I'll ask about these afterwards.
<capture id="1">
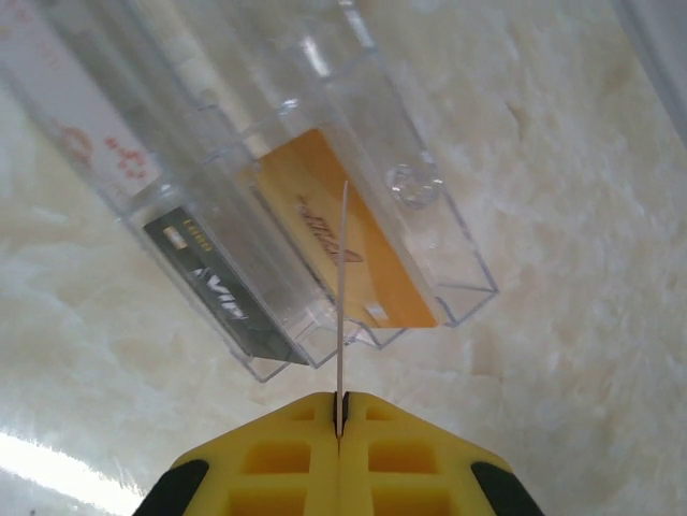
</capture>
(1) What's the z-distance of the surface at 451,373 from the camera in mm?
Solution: 288 mm
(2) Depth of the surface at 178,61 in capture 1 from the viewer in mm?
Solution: 198 mm
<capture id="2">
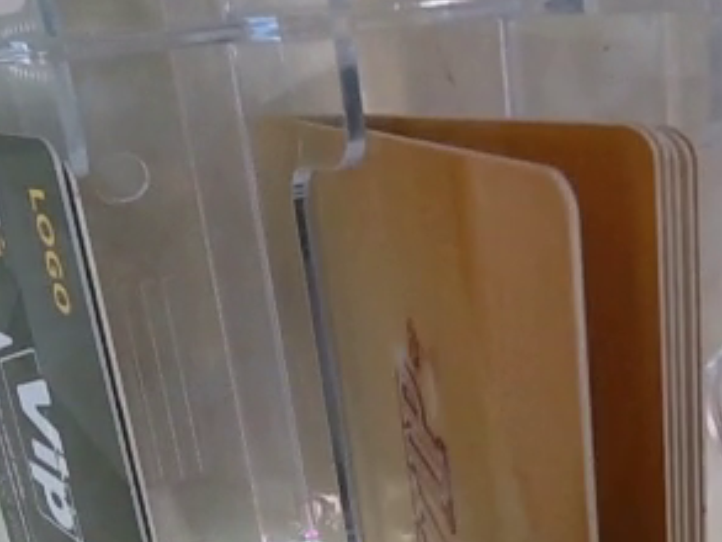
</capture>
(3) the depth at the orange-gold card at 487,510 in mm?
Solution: 91 mm
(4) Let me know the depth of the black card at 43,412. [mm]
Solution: 137 mm
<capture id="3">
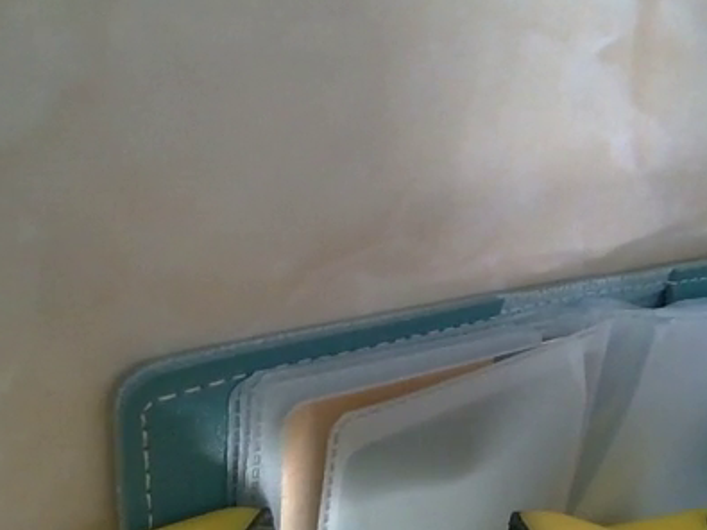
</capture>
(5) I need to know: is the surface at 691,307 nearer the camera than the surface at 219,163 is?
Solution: nope
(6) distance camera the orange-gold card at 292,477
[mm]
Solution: 89 mm
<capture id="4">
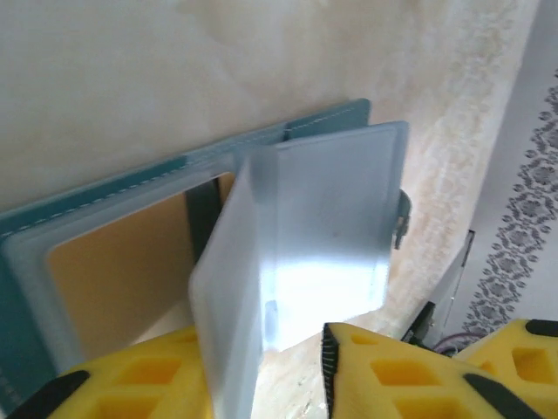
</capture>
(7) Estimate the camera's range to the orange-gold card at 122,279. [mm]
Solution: 89 mm
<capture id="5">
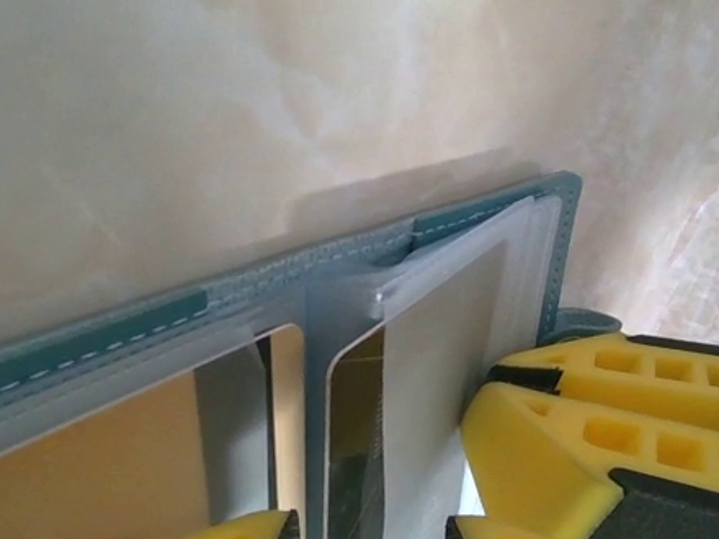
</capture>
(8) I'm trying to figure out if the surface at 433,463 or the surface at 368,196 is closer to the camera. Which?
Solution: the surface at 368,196
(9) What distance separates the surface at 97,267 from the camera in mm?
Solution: 77 mm
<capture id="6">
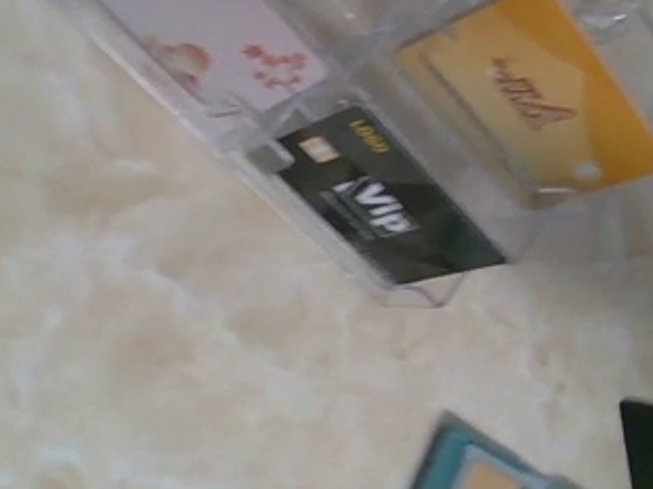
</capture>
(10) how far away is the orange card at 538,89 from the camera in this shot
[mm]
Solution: 267 mm
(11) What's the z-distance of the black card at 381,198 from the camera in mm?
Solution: 292 mm
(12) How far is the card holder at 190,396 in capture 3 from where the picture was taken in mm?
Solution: 82 mm
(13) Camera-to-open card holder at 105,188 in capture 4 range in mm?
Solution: 82 mm
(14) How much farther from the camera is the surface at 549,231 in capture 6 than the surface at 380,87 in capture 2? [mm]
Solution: 222 mm
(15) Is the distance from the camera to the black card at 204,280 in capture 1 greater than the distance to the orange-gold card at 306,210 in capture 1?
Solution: yep
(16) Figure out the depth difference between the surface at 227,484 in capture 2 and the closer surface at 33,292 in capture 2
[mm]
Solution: 51 mm
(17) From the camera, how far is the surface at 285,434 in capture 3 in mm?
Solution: 87 mm
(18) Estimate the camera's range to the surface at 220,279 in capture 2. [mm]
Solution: 169 mm
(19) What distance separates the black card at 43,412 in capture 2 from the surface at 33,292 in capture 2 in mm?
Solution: 19 mm
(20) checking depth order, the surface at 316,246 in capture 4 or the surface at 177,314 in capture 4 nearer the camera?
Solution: the surface at 177,314 in capture 4
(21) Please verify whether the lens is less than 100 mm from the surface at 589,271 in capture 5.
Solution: nope
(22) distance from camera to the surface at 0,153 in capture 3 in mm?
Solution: 66 mm
